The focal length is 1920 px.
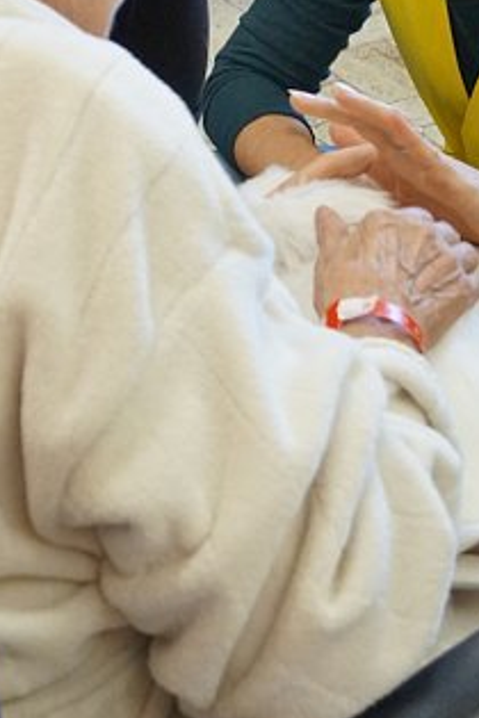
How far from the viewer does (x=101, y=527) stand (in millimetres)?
1135

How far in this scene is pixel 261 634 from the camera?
1177mm

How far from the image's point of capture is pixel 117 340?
107cm

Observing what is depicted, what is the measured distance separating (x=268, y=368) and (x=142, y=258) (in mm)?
106

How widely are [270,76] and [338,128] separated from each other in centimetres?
34

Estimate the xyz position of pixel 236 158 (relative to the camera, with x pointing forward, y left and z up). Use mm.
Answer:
(2063, 4, 216)

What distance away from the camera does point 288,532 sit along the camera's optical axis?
3.74 ft

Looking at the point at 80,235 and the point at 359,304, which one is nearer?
the point at 80,235

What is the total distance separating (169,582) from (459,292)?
49 cm

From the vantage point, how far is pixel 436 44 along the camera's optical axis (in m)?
2.03

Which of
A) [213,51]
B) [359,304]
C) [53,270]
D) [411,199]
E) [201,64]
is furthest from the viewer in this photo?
[213,51]

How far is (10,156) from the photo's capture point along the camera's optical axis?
1.07 m

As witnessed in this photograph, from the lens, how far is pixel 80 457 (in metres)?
1.08

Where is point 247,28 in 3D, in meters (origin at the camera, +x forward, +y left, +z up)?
(2.17, -0.01, 0.38)

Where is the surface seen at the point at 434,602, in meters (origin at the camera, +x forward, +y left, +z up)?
(1.20, -0.12, -0.15)

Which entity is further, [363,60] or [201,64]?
[363,60]

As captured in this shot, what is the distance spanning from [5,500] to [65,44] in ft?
0.88

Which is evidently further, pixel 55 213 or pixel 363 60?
pixel 363 60

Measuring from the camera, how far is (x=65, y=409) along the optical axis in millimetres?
1064

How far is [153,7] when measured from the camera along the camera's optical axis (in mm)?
2478

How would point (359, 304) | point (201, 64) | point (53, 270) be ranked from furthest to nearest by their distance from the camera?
1. point (201, 64)
2. point (359, 304)
3. point (53, 270)

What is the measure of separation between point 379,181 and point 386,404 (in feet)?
1.86

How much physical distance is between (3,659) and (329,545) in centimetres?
21
